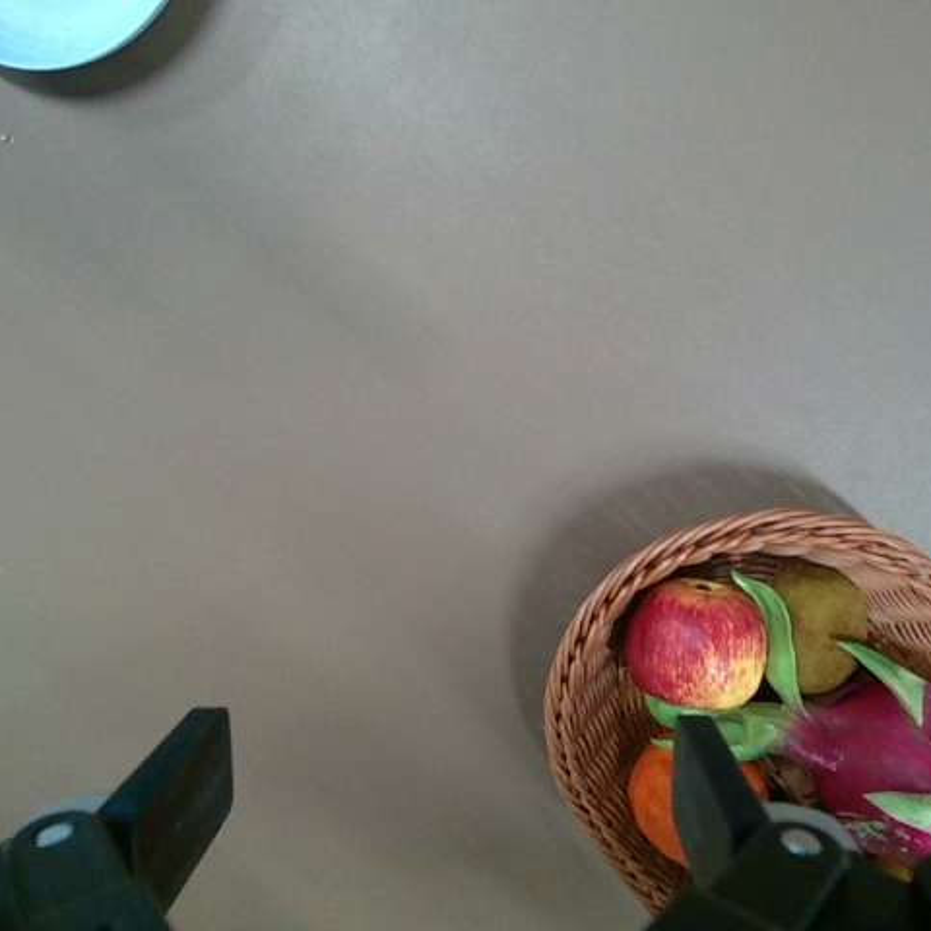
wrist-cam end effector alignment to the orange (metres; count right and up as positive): 0.096, -0.128
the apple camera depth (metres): 0.379
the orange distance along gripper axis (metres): 0.251
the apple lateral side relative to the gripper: right
